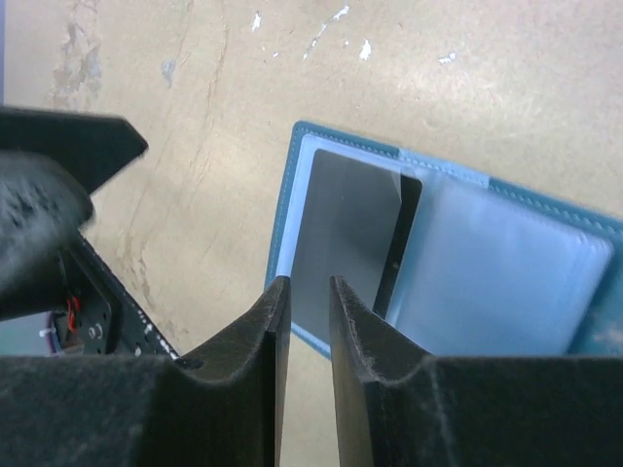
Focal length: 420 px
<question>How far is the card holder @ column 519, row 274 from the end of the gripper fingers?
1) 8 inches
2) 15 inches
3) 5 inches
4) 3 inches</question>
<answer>4</answer>
